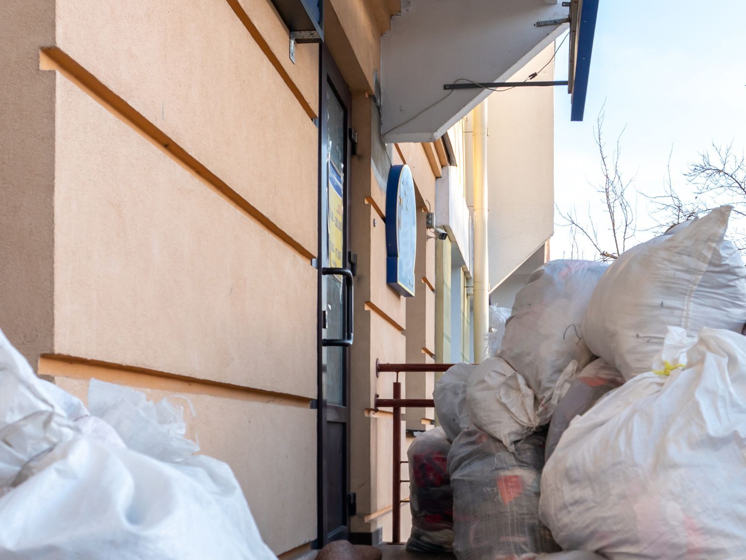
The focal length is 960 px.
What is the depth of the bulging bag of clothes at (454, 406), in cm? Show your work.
Endpoints: (458, 362), (449, 441)
Actual span: about 35.9 cm
Apparent span = sqrt((458 - 449)^2 + (441 - 362)^2) = 80 px
Distance = focal length * actual span / apparent span = 960 * 35.9 / 80 = 430.8 cm
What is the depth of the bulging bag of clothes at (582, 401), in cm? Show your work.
Endpoints: (623, 378), (545, 458)
Actual span: about 38.7 cm
Apparent span = sqrt((623 - 545)^2 + (458 - 378)^2) = 112 px
Distance = focal length * actual span / apparent span = 960 * 38.7 / 112 = 331.7 cm
